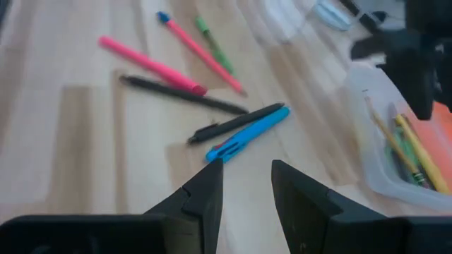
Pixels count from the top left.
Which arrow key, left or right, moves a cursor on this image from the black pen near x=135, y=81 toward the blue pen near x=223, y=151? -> Right.
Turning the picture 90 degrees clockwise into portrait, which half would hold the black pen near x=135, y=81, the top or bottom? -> Top.
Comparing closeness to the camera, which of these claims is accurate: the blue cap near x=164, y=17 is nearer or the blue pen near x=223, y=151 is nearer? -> The blue pen is nearer.
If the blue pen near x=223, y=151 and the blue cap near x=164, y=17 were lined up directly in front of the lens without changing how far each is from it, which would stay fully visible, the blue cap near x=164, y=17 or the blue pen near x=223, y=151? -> The blue pen.
